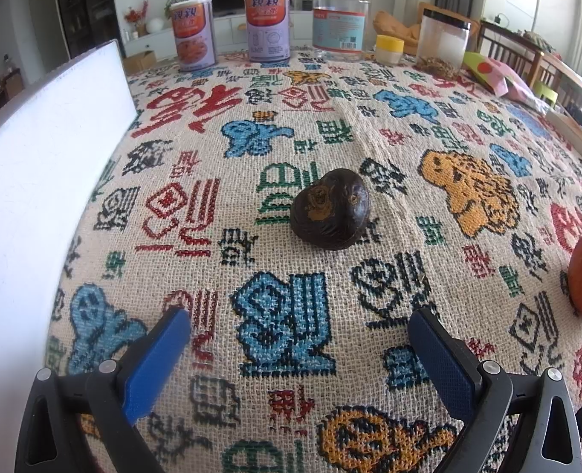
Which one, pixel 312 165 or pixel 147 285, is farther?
pixel 312 165

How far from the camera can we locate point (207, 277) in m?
0.127

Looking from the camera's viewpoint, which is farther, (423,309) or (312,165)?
(312,165)

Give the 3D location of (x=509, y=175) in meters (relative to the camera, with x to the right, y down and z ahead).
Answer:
(0.203, -0.057, 0.177)

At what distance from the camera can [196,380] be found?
0.314 ft

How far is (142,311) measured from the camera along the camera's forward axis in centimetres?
11.4

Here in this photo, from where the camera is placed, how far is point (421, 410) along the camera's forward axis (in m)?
0.084

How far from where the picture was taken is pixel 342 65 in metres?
0.317

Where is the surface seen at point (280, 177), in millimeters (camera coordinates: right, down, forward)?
(-7, -38, 169)

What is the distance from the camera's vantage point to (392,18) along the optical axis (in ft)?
4.428

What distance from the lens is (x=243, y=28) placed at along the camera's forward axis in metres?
1.808

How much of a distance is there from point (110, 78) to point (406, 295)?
0.984 ft

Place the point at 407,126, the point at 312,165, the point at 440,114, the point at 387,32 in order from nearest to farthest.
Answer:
the point at 312,165 < the point at 407,126 < the point at 440,114 < the point at 387,32

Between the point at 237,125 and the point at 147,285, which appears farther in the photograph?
the point at 237,125

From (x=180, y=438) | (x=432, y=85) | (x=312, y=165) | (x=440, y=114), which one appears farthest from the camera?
(x=432, y=85)

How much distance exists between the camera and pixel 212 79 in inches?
11.50

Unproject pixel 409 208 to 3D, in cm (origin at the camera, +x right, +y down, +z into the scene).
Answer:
(7.3, -1.7, 15.0)

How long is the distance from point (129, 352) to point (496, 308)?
171 millimetres

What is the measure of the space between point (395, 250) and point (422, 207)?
4.1 cm

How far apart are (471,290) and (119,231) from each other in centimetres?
21.3

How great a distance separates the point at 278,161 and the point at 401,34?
1.968m

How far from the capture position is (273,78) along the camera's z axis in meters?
0.280

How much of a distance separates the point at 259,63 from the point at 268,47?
0.095 feet
